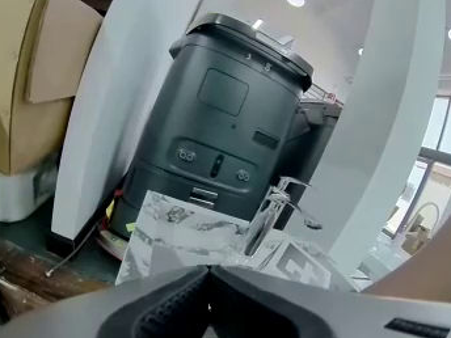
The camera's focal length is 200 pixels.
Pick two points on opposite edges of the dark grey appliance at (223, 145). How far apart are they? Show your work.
True span ≈ 52.2 cm
Edge pixels: (150, 115), (274, 167)
Span in the image = sqrt((274 - 150)^2 + (167 - 115)^2) = 134 px
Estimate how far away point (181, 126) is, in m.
0.67
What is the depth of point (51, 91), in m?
0.40
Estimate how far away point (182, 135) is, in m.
0.67
